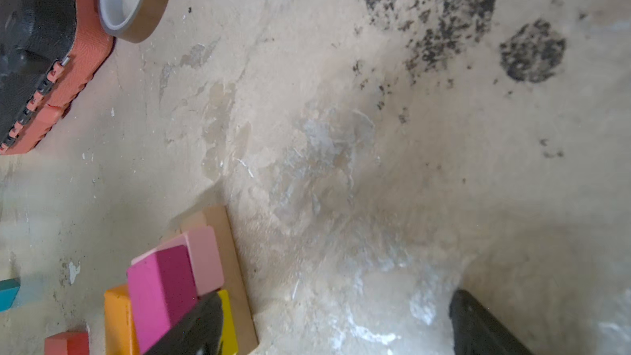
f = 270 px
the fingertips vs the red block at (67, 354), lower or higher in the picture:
higher
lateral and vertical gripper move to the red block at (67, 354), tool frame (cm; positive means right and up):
-23.5, -16.7
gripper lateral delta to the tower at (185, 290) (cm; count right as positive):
-6.9
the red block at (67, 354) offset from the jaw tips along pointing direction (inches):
3.1
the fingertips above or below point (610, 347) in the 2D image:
above
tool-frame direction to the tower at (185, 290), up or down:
down
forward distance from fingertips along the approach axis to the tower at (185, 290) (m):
0.025
